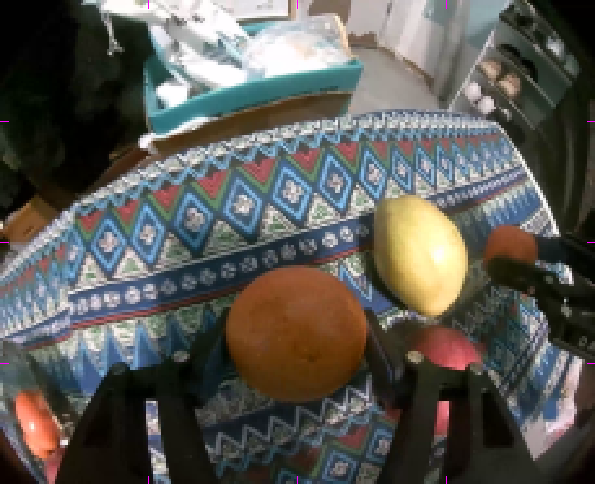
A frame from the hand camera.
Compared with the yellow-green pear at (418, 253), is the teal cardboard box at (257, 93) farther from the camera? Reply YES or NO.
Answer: YES
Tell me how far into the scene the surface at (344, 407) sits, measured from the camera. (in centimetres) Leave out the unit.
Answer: 12.5
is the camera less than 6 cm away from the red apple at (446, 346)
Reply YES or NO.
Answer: NO
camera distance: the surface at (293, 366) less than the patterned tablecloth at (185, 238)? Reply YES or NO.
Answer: YES
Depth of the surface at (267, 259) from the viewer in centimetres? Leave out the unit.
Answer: 15.3
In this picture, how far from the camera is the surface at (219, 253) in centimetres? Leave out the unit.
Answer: 14.8
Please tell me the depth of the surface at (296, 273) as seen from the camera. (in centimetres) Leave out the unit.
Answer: 9.6
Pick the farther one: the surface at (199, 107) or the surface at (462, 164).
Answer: surface at (199, 107)
